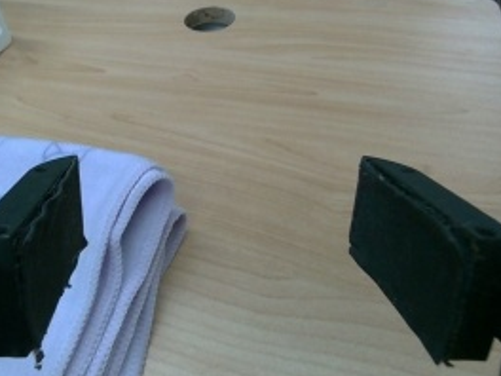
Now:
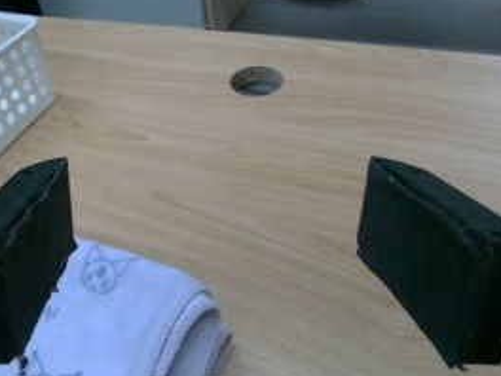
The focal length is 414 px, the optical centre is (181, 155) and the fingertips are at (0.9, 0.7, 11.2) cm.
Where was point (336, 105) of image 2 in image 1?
[285, 36]
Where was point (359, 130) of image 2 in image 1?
[305, 54]
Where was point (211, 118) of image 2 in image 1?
[166, 51]
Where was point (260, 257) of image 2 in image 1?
[213, 159]
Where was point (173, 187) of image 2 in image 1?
[130, 108]
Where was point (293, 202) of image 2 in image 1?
[244, 114]
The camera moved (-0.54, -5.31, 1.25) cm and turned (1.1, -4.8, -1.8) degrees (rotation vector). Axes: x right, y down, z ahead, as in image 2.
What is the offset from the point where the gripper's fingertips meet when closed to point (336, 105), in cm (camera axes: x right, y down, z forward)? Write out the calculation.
Same point in image 1: (285, 36)
Lens distortion: small
Corrected for the turn = (285, 36) rotated by (-1.1, 4.8, 1.8) degrees = (326, 46)
Shift in y = 46 - 105 = -59 px
Pixels from centre = 46 - 155 = -109 px
Depth = (focal length * move down - pixels from centre * move ahead) / shift = (414 * (-5.31) - (-109) * 1.25) / (-59) = (-2198.34 - (-136.25)) / (-59) = -2062.09 / (-59) = 35.0 cm
Right of the camera = (x - centre x) * depth / focal length = (336 - 181) * 35.0 / 414 = 13.1 cm
Down from the camera = (y - centre y) * depth / focal length = (105 - 155) * 35.0 / 414 = -4.2 cm
From the fingertips = (right, down, depth) - fingertips = (13.1, -4.2, 35.0) - (0.9, 0.7, 11.2) = (12.2, -4.9, 23.8) cm
Between the fingers? no
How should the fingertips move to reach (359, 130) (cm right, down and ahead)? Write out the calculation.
Same point in image 1: (305, 54)
Lens distortion: small
Corrected for the turn = (305, 54) rotated by (-1.1, 4.8, 1.8) degrees = (346, 64)
Shift in y = 64 - 130 = -66 px
Pixels from centre = 64 - 155 = -91 px
Depth = (focal length * move down - pixels from centre * move ahead) / shift = (414 * (-5.31) - (-91) * 1.25) / (-66) = (-2198.34 - (-113.75)) / (-66) = -2084.59 / (-66) = 31.6 cm
Right of the camera = (x - centre x) * depth / focal length = (359 - 181) * 31.6 / 414 = 13.6 cm
Down from the camera = (y - centre y) * depth / focal length = (130 - 155) * 31.6 / 414 = -1.9 cm
From the fingertips = (right, down, depth) - fingertips = (13.6, -1.9, 31.6) - (0.9, 0.7, 11.2) = (12.7, -2.6, 20.4) cm
Between the fingers? no
